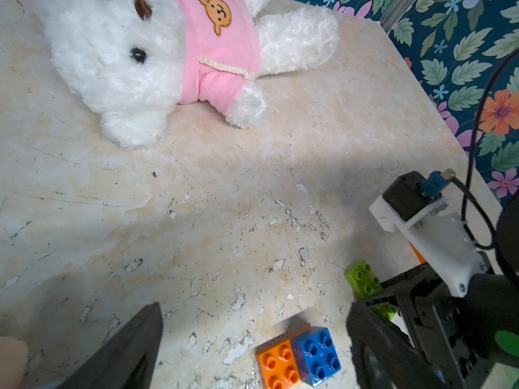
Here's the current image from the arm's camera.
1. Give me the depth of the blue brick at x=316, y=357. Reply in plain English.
Close to 19.4 centimeters.
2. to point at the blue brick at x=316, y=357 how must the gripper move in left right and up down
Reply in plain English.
Shift 4.9 centimeters right and 12.1 centimeters down.
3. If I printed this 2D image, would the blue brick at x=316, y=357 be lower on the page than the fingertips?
Yes.
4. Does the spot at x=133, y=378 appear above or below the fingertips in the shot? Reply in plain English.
In the shot, the spot at x=133, y=378 is below the fingertips.
